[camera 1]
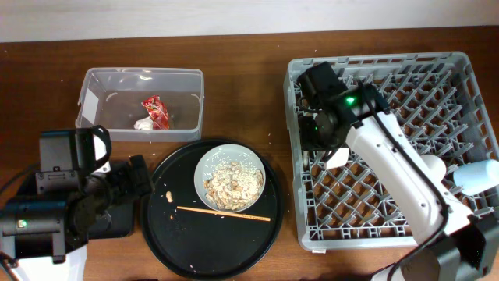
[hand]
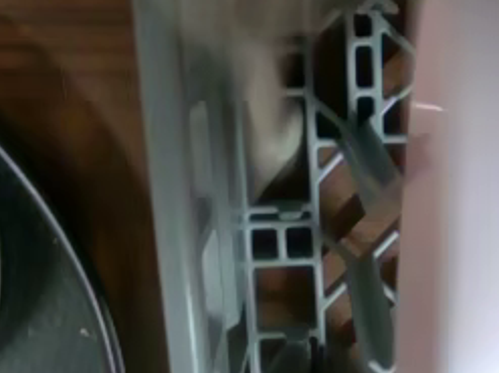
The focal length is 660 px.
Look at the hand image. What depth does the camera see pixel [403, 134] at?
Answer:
24.5 centimetres
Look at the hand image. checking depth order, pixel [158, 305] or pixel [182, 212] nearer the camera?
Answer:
pixel [182, 212]
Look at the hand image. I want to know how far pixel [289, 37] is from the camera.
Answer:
23.6 centimetres
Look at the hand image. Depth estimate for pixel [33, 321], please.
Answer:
28.8 centimetres
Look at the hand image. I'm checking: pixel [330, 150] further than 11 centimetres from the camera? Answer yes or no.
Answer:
yes
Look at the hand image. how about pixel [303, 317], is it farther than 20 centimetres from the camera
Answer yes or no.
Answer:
yes
